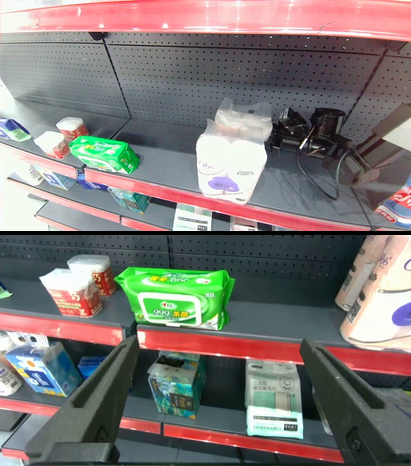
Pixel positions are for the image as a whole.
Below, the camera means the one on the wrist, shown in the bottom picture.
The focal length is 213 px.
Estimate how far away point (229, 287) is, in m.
0.379
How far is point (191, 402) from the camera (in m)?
0.621
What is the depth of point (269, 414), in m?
0.655
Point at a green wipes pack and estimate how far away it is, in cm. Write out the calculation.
Position in the image: (173, 296)
Endpoints: (127, 297), (228, 300)
Apparent size = sqrt((228 - 127)^2 + (300 - 297)^2) = 101 px
Real size: about 18.3 cm
Distance from the camera = focal length * real size / apparent size = 213 * 18.3 / 101 = 38.6 cm
